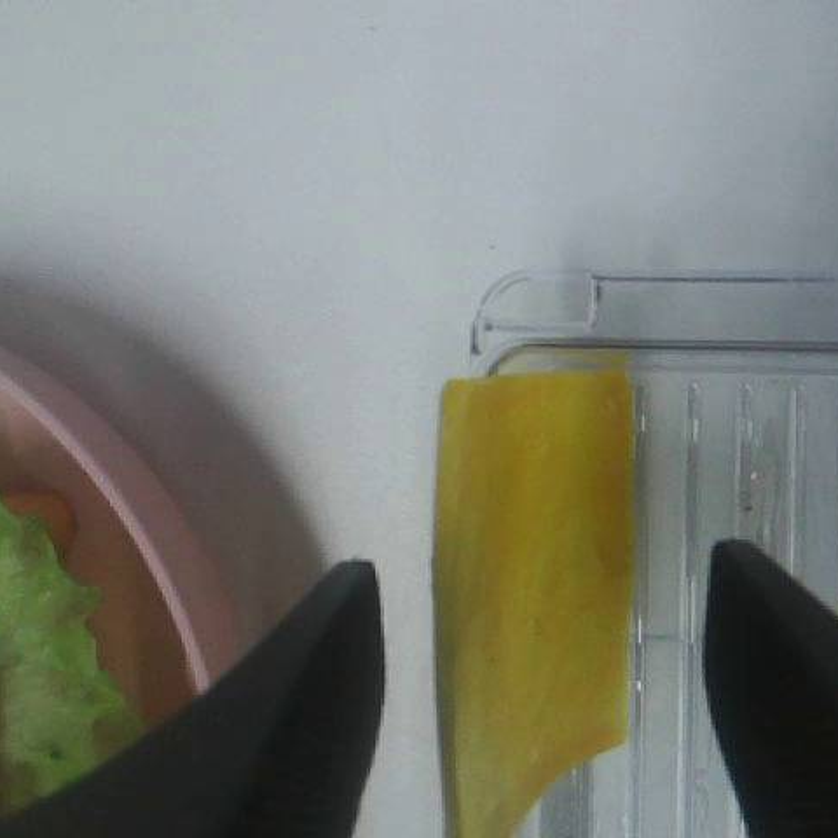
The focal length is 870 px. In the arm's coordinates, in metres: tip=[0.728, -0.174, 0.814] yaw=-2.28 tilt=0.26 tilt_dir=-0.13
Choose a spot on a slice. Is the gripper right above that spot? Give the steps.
Slice: at (533, 542)
Going straight down, the gripper lands at: (545, 557)
Gap right in the picture ≈ -0.002 m
Gap up in the picture ≈ 0.002 m
Picture right, in the arm's axes = (cos(yaw), sin(yaw)) = (cos(-2.28), sin(-2.28)) = (-0.651, -0.759)
Picture up, in the arm's axes = (-sin(yaw), cos(yaw)) = (0.759, -0.651)
Move = gap right × picture right + gap up × picture up = -0.002 × (-0.651, -0.759) + 0.002 × (0.759, -0.651) = (0.003, 0.000) m
Goal = tip + move = (0.728, -0.174) + (0.003, 0.000) = (0.731, -0.174) m
Length of the move = √(0.003² + 0.000²) = 0.003 m
Lined up (within 0.02 m)? 0.003 < 0.02, so yes
